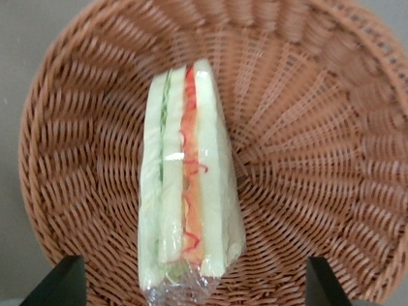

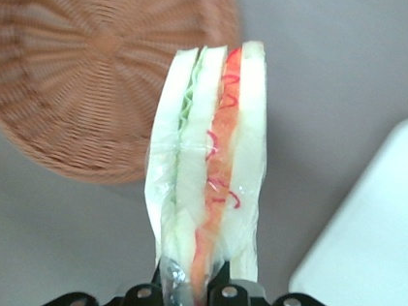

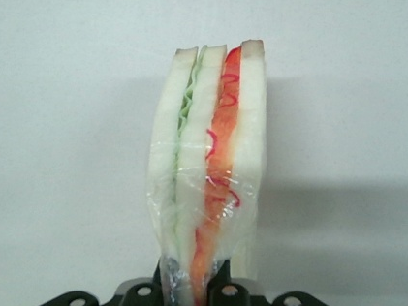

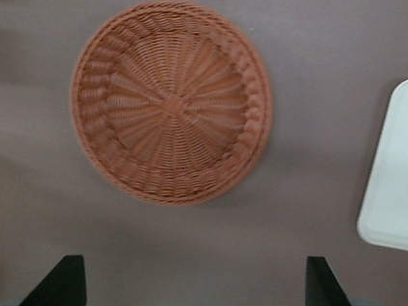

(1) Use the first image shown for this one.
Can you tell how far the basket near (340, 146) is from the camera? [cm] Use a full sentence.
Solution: From the lens, the basket near (340, 146) is about 28.7 cm away.
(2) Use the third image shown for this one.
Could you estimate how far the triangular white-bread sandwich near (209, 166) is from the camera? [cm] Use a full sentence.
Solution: Measured from the camera, the triangular white-bread sandwich near (209, 166) is 13.7 cm away.
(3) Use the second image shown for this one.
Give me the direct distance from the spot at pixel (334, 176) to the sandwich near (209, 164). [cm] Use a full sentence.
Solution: A straight line from the spot at pixel (334, 176) to the sandwich near (209, 164) would be 29.7 cm long.
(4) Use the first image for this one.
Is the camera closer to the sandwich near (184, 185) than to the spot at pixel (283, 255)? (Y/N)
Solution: Y.
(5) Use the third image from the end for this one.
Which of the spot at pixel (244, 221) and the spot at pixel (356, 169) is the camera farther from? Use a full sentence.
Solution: Ranking the spot at pixel (244, 221) and the spot at pixel (356, 169) by depth, the farther comes out as the spot at pixel (356, 169).
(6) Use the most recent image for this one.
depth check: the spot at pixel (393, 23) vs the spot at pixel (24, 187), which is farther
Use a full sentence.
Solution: Measured from the camera, the farther of the spot at pixel (393, 23) and the spot at pixel (24, 187) is the spot at pixel (24, 187).
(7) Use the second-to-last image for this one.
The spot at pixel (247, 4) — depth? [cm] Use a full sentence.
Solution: The camera is separated from the spot at pixel (247, 4) by 24.0 cm.
